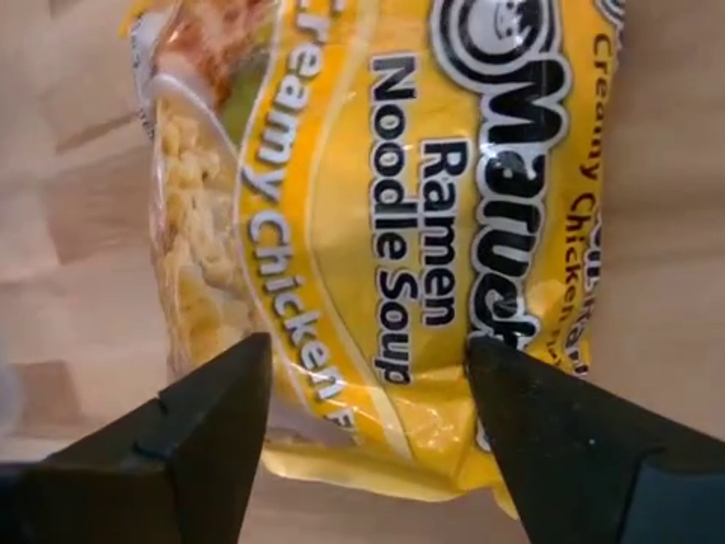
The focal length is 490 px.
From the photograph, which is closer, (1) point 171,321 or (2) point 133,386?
(1) point 171,321

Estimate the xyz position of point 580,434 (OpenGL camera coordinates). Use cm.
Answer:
(3.1, -2.3, -7.1)

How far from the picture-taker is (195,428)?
0.208 ft

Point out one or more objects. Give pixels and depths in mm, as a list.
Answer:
- yellow noodle packet (384, 213): 94 mm

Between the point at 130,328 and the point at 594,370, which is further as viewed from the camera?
the point at 130,328

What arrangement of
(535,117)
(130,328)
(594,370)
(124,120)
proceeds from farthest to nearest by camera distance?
1. (130,328)
2. (124,120)
3. (594,370)
4. (535,117)

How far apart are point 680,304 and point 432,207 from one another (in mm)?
60

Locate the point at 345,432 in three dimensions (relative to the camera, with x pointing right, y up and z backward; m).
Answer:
(-0.004, -0.035, -0.108)

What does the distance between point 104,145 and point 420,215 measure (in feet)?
0.422

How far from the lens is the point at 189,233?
0.113 m

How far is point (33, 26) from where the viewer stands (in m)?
0.166

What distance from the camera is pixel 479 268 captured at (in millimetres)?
95

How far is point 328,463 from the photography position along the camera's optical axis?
11.3cm

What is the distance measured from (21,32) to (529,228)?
0.623ft

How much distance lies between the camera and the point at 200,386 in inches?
3.02

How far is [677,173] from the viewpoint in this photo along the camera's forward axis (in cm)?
10.3

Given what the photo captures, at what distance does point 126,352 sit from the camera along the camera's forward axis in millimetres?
185

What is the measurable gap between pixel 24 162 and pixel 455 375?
18.5 centimetres
